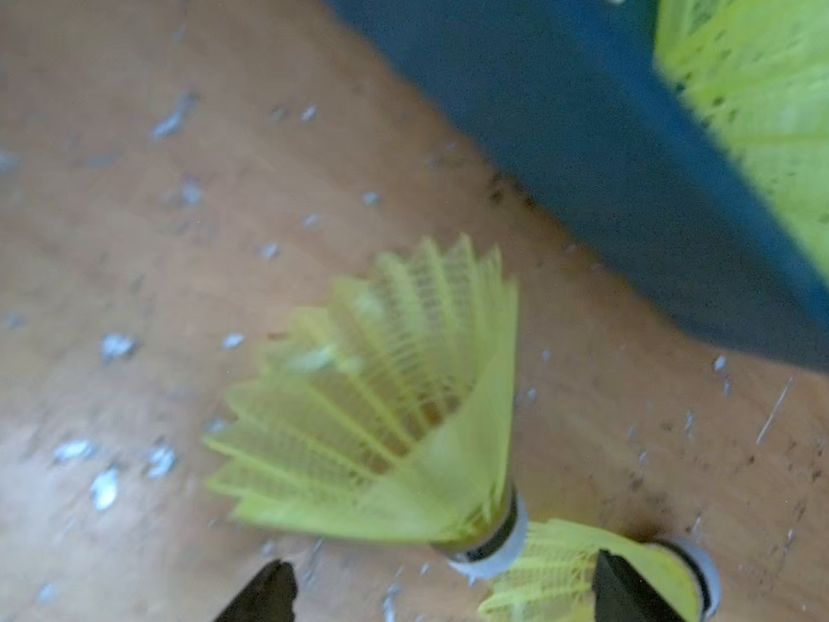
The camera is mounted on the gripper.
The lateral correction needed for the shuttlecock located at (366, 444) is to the left.
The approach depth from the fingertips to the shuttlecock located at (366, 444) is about 0.028 metres.
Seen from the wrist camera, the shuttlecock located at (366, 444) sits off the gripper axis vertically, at 0.015 metres up.
